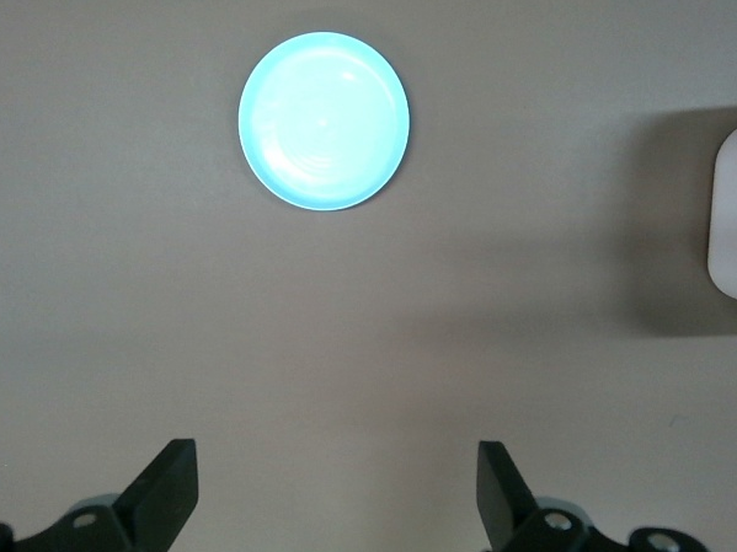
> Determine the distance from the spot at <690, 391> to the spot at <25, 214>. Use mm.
831 mm
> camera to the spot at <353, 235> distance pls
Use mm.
557 mm
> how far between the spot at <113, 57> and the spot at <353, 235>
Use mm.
332 mm
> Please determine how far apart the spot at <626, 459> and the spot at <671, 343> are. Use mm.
157 mm
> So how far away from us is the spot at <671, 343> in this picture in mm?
567 mm
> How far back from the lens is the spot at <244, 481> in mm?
610 mm
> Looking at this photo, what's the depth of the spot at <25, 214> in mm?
562 mm
